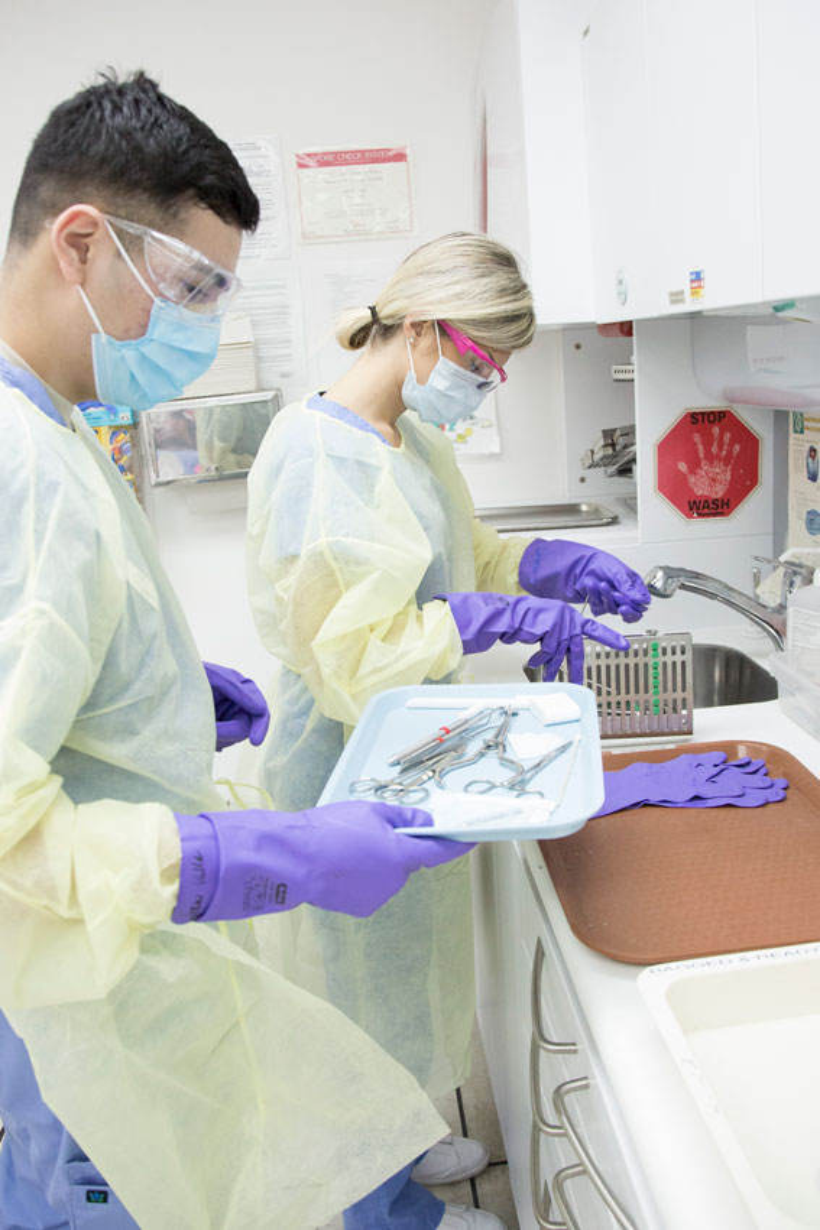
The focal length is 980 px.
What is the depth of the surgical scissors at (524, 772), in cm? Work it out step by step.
Edge pixels: (467, 789), (573, 742)
Physical size across the view ≈ 11.8 cm
Apparent size = √((573 − 467)² + (789 − 742)²) = 116 px
Distance from the camera = focal length × physical size ÷ apparent size = 980 × 11.8 ÷ 116 = 99.7 cm
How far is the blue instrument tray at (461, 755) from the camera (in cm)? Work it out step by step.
Edge pixels: (321, 793), (604, 793)
Physical size across the view ≈ 31.2 cm
Apparent size = 604 − 321 = 283 px
Distance from the camera = focal length × physical size ÷ apparent size = 980 × 31.2 ÷ 283 = 108.0 cm
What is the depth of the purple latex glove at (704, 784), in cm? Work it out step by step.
Edge pixels: (605, 792), (786, 781)
Physical size across the view ≈ 22.9 cm
Apparent size = √((786 − 605)² + (792 − 781)²) = 181 px
Distance from the camera = focal length × physical size ÷ apparent size = 980 × 22.9 ÷ 181 = 124.0 cm
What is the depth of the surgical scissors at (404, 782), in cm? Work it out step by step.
Edge pixels: (349, 794), (461, 759)
Physical size across the view ≈ 12.2 cm
Apparent size = √((461 − 349)² + (794 − 759)²) = 117 px
Distance from the camera = focal length × physical size ÷ apparent size = 980 × 12.2 ÷ 117 = 102.2 cm
